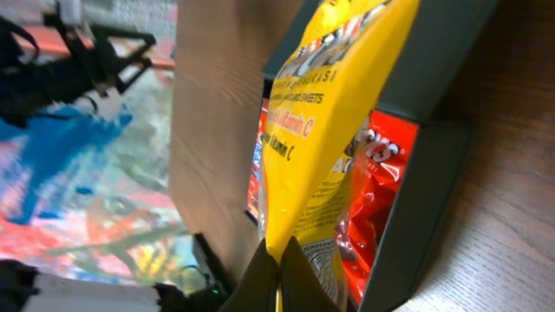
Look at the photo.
Do you think the spot at (218,250) or the spot at (535,266) is closer to the camera? Reply in plain English.
That would be the spot at (535,266).
Which is the more faraway one, the spot at (381,270) or the spot at (267,252)? Reply in plain English.
The spot at (381,270) is deeper.
Given 400 mm, is the spot at (241,16) nearer the camera than that? Return a boolean.
false
which one closer to camera, the spot at (295,263) or the spot at (145,208)? Reply in plain English.
The spot at (295,263) is in front.
